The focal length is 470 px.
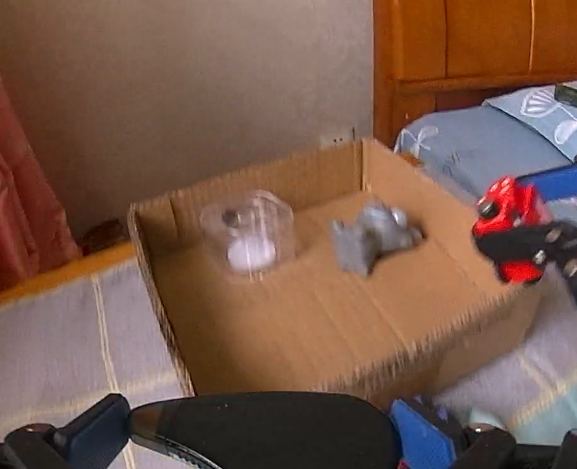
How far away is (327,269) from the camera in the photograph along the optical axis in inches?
15.84

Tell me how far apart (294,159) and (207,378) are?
22.7 cm

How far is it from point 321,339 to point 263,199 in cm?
14.7

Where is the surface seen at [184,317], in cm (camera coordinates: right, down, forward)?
(-8.3, 6.6, 36.6)

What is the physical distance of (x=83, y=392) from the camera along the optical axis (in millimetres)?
323

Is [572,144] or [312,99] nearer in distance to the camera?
[572,144]

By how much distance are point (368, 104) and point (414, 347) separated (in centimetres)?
90.9

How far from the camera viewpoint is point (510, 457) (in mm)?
81

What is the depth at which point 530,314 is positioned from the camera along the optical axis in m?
0.305

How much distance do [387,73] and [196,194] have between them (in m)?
0.588

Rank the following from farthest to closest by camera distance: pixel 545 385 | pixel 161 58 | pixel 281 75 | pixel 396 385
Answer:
1. pixel 281 75
2. pixel 161 58
3. pixel 545 385
4. pixel 396 385

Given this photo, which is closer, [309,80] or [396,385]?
[396,385]

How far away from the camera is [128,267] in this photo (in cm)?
44.1

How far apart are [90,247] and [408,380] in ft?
2.724

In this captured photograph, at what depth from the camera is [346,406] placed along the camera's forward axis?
13.7cm

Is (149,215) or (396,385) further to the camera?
(149,215)

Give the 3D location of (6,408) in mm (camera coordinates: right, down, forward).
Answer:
(-226, 134, 307)

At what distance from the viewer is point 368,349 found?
1.078 feet

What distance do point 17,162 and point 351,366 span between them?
23.94 inches

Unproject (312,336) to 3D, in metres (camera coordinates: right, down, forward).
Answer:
(0.018, 0.075, 0.341)

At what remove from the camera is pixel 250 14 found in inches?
33.89

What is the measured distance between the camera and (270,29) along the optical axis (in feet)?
2.932

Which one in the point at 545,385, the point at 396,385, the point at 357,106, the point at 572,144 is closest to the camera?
the point at 396,385
